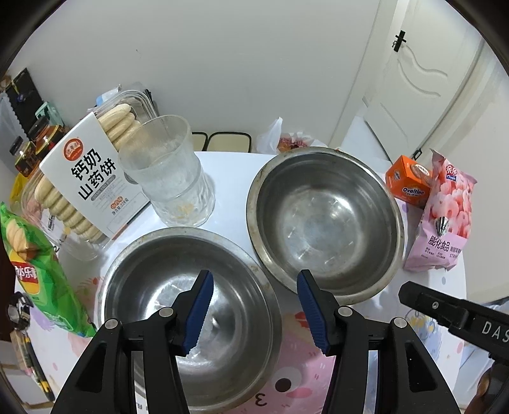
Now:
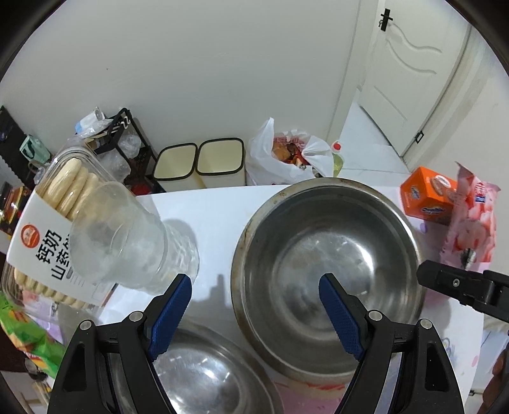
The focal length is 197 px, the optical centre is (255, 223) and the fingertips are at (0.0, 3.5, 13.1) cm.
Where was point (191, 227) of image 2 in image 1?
[209, 176]
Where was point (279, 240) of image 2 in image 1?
[284, 189]
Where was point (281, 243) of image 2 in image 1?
[285, 192]
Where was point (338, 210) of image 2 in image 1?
[332, 175]
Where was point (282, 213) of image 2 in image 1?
[289, 167]
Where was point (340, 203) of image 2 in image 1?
[334, 169]
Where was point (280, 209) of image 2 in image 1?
[288, 164]
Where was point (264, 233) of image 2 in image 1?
[272, 181]
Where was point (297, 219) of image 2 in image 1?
[299, 176]
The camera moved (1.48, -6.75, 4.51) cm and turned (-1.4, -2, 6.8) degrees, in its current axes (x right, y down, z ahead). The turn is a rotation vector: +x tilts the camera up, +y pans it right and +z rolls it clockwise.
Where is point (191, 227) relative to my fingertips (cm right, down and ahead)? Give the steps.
Match in image 1: (209, 176)
Lens distortion: small
With the camera's turn undone = (209, 176) rotated by (1.4, 2, -6.8) degrees = (210, 177)
Parallax in y = 177 - 227 = -50 px
Pixels from centre = 177 - 223 = -46 px
Depth = (focal length × move down - pixels from centre × move ahead) / parallax = (197 × (-6.75) - (-46) × 4.51) / (-50) = (-1329.75 - (-207.46)) / (-50) = -1122.29 / (-50) = 22.4 cm
Right of the camera ≈ -7.6 cm
Down from the camera ≈ 0.5 cm
Offset = (right, down, depth) - fingertips = (-7.6, 0.5, 22.4) - (0.0, 3.5, 13.1) = (-7.6, -3.0, 9.3) cm
Between the fingers? no
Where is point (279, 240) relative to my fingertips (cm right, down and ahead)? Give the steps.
Match in image 1: (284, 189)
Lens distortion: small
With the camera's turn undone = (284, 189) rotated by (1.4, 2, -6.8) degrees = (287, 180)
Parallax in y = 180 - 240 = -60 px
Pixels from centre = 180 - 223 = -43 px
Depth = (focal length × move down - pixels from centre × move ahead) / parallax = (197 × (-6.75) - (-43) × 4.51) / (-60) = (-1329.75 - (-193.93)) / (-60) = -1135.82 / (-60) = 18.9 cm
Right of the camera = (x - centre x) × depth / focal length = (279 - 255) × 18.9 / 197 = 2.3 cm
Down from the camera = (y - centre y) × depth / focal length = (240 - 223) × 18.9 / 197 = 1.6 cm
Offset = (right, down, depth) - fingertips = (2.3, 1.6, 18.9) - (0.0, 3.5, 13.1) = (2.3, -1.9, 5.8) cm
Between the fingers? no
